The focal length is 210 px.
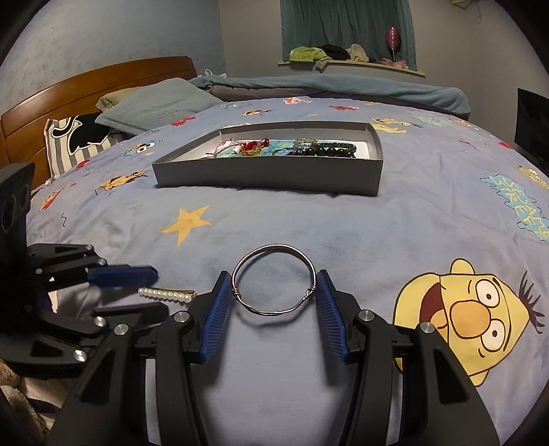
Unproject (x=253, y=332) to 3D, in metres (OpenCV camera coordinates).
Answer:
(-0.010, 0.060, 0.107)

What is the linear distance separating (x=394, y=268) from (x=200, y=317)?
11.0 cm

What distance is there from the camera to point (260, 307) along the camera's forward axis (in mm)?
117

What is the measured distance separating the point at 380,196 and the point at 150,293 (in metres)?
0.206

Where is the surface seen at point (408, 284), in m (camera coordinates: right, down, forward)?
(0.080, 0.035, 0.102)

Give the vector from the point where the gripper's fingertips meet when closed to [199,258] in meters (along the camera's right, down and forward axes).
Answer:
(-0.056, -0.011, 0.025)

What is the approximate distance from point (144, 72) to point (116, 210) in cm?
149.3

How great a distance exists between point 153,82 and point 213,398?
5.645ft

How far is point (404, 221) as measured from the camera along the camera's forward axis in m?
0.136

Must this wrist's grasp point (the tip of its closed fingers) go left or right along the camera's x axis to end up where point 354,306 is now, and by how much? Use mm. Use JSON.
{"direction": "right", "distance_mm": 35}

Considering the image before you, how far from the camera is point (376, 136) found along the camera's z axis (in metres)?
0.223

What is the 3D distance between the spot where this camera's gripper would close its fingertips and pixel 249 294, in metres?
0.017

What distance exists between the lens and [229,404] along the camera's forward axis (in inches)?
2.92

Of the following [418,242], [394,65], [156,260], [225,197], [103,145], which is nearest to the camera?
[418,242]

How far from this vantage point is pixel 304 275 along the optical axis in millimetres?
124

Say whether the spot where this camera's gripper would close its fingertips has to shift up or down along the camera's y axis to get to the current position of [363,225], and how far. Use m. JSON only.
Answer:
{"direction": "up", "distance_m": 0.036}

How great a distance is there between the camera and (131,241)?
0.593 feet

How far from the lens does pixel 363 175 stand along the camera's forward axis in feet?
0.553

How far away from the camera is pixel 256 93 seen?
3.567 feet

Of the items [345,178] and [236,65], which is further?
[236,65]

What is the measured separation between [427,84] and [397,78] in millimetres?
355

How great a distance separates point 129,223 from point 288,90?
117.2cm

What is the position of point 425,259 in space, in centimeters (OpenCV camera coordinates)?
(10.0, 2.3, 11.0)

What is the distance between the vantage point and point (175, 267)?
0.152 metres

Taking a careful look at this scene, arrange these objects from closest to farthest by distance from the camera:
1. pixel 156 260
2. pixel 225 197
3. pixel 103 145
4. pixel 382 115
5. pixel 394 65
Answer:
pixel 156 260
pixel 225 197
pixel 382 115
pixel 103 145
pixel 394 65

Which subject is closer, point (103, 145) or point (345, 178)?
point (345, 178)

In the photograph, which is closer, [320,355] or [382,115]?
[320,355]
